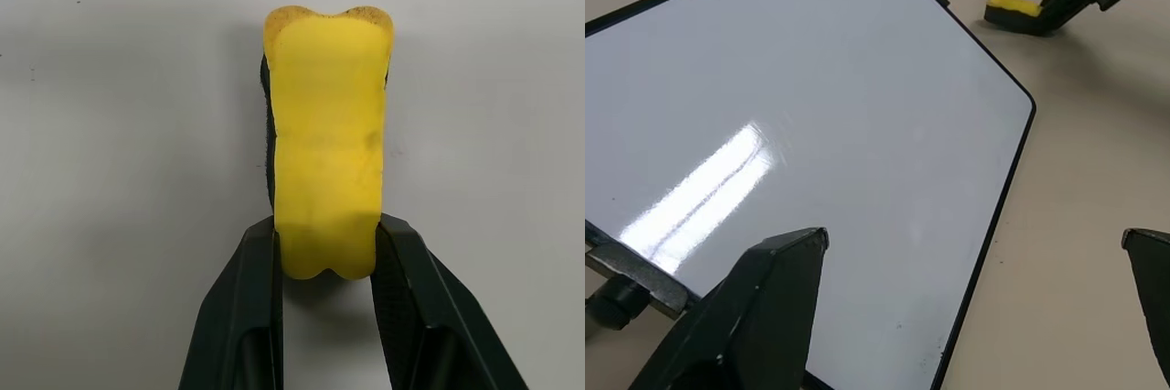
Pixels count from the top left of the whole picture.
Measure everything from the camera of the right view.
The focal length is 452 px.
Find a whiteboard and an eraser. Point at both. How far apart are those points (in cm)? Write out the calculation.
Whiteboard: at (803, 144), depth ≈ 20.6 cm
Eraser: at (1016, 7), depth ≈ 45.7 cm
Gap across the image ≈ 22.4 cm
Depth gap = 45.7 − 20.6 = 25.1 cm
Straight-line distance = √(gap across the image² + depth gap²) = √(22.4² + 25.1²) = 33.6 cm
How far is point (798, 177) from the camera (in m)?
0.197
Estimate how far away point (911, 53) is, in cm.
28.8
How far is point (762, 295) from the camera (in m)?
0.067
